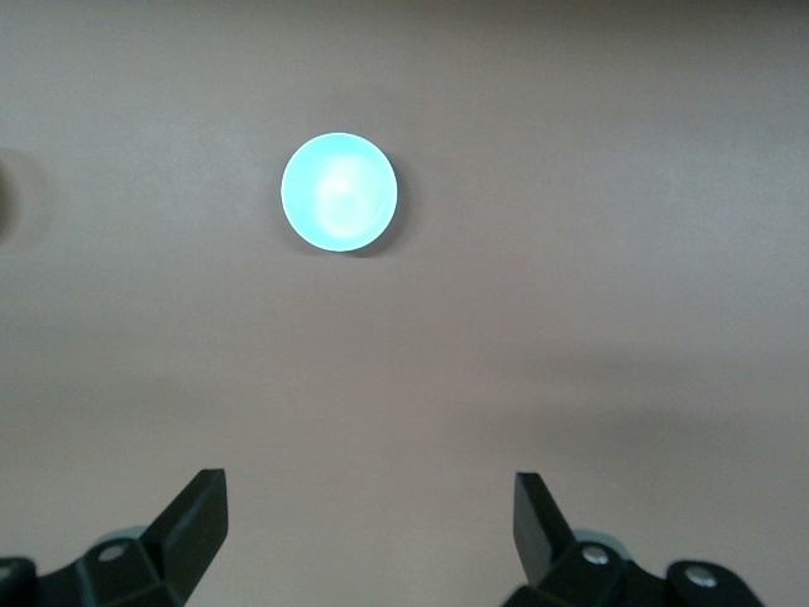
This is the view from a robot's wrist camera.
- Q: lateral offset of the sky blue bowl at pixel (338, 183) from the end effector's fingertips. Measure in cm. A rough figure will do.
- left: 6cm
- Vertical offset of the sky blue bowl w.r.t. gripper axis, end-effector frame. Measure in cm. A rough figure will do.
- up: 15cm
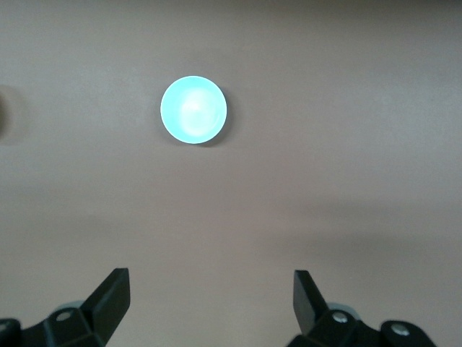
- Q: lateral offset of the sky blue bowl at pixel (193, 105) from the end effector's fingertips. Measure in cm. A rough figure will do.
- left: 6cm
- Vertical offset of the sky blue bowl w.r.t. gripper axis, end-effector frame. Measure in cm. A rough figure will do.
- up: 15cm
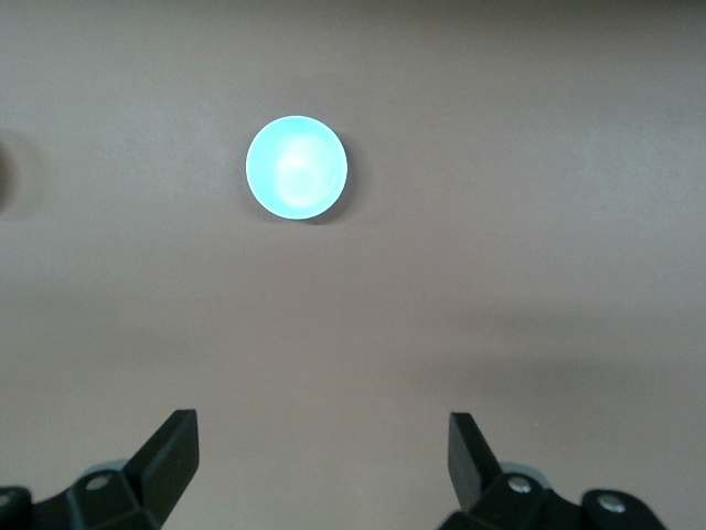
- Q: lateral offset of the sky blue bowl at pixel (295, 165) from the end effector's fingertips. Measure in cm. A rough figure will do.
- left: 6cm
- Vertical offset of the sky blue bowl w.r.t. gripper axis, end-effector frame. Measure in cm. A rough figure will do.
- up: 14cm
